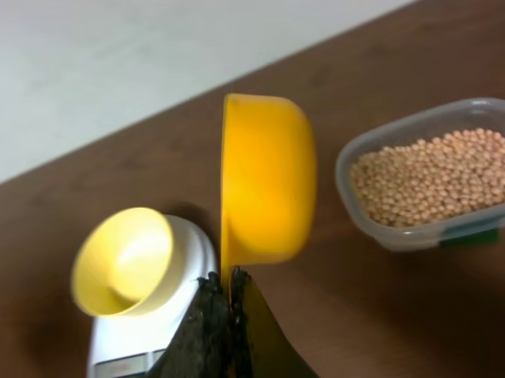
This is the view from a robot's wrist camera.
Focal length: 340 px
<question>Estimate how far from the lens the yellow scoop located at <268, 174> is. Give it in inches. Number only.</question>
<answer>3.7</answer>
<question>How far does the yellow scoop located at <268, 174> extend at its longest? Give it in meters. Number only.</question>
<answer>0.052</answer>
